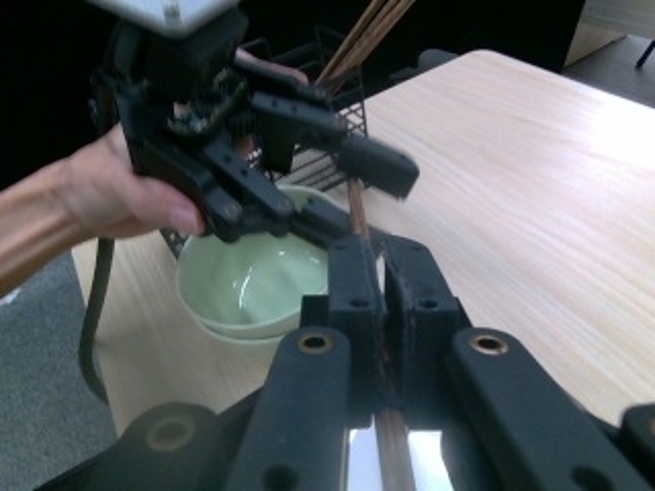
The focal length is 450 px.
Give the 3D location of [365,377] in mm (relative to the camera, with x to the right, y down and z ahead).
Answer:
(7, 24, 79)

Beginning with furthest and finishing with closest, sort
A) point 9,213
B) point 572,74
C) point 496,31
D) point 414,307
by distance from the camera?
point 572,74
point 496,31
point 9,213
point 414,307

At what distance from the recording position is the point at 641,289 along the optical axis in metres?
0.324

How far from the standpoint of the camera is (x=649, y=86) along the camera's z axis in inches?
64.11

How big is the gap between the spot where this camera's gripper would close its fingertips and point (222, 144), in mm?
123

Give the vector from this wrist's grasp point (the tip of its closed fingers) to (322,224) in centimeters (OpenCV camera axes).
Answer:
(-1.3, -1.6, 8.8)

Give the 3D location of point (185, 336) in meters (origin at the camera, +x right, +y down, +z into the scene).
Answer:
(-0.116, 0.075, 0.365)

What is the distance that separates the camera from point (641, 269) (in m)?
0.336

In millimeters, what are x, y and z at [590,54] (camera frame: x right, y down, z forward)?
(1122, -816, 1860)

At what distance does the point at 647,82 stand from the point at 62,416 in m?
2.198

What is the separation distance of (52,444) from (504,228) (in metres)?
1.126

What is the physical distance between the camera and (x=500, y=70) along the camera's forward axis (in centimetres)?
58.2

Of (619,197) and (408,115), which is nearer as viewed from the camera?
(619,197)

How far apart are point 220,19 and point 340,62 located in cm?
17.9

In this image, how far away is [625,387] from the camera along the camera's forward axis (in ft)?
0.910

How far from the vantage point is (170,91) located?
0.188 m

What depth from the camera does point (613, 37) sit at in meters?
1.873

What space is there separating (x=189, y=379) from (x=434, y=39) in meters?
1.507

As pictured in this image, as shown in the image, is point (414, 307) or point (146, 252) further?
point (146, 252)

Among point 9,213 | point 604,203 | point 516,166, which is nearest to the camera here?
point 9,213

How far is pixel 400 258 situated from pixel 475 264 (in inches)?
11.37

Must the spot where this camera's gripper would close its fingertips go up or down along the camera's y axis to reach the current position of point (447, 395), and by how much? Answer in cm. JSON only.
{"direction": "down", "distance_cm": 1.9}

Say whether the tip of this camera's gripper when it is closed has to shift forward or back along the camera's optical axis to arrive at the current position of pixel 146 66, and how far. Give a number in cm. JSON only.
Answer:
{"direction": "forward", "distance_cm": 6.6}

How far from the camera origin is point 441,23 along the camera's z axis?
147.3 cm

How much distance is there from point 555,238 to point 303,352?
0.362 meters

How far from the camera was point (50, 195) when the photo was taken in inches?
9.68

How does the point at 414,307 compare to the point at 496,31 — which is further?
the point at 496,31
